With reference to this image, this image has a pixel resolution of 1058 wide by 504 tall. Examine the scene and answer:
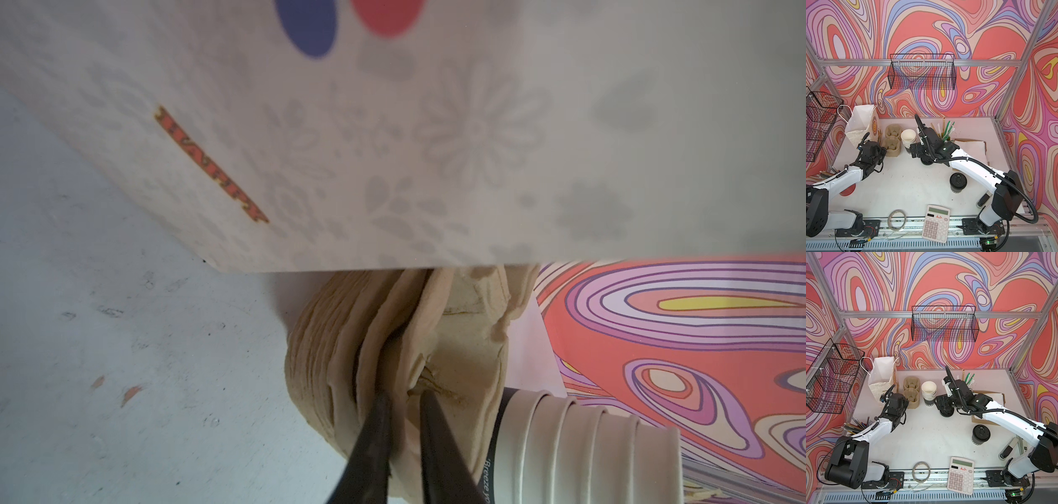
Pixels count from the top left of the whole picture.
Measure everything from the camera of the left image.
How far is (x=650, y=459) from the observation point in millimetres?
137

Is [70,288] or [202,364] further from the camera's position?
[202,364]

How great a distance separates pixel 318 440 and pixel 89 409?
0.384 ft

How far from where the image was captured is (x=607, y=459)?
144mm

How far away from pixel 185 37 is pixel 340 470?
0.771 feet

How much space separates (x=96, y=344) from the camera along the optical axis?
0.383ft

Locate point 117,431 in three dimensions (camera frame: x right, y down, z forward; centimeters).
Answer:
(-12.2, 7.3, 12.0)

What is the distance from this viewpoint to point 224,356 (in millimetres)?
150

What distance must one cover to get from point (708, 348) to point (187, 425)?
70.4cm

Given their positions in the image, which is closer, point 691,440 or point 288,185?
point 288,185

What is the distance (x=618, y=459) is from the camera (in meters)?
0.141

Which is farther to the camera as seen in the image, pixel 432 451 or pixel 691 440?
pixel 691 440

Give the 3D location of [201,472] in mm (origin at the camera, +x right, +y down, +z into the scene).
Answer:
(-101, 105, 140)

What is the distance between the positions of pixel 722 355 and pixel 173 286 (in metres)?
0.733

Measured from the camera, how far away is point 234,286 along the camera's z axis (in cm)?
15.5

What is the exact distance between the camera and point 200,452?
0.141 meters

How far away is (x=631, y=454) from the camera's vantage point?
0.460 ft
